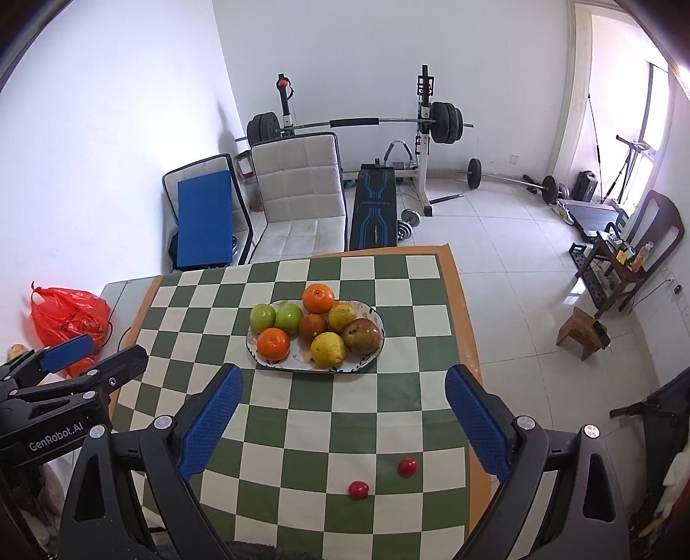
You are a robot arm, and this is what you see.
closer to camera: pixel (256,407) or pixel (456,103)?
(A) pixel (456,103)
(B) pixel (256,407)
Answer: (B)
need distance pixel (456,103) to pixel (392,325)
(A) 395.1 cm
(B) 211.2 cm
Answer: (B)
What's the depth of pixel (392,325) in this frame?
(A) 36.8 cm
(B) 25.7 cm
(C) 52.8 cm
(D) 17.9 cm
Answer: (C)
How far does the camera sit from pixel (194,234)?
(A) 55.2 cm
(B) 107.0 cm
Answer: (B)
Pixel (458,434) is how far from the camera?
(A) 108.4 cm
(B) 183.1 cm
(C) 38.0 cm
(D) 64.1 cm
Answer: (C)
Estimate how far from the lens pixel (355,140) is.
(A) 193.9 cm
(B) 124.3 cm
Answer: (A)
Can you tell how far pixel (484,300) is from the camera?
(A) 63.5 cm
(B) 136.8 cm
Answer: (B)
